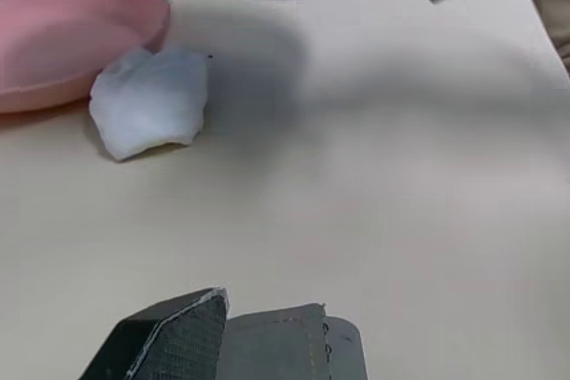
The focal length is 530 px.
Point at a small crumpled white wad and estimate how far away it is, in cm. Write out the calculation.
Position in the image: (150, 100)
Endpoints: (89, 104), (205, 104)
Size in the image = 205 - 89 = 116 px
Actual size ≈ 6.8 cm
Depth = focal length * actual size / size in the image = 530 * 6.8 / 116 = 31.1 cm
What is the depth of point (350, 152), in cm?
30.7
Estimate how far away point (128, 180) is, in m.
0.29
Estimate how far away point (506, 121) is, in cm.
33.0
